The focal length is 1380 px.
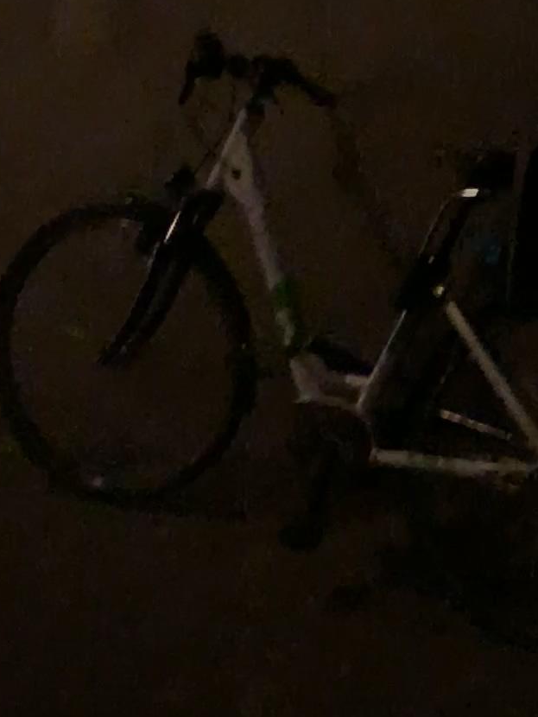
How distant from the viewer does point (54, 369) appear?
13.1ft

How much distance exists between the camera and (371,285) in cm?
332

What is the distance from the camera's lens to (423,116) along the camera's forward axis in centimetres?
311

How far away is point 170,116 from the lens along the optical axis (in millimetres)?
3600

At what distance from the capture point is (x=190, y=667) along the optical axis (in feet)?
8.43

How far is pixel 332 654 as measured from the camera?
262 cm

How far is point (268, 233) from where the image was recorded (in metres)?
3.40
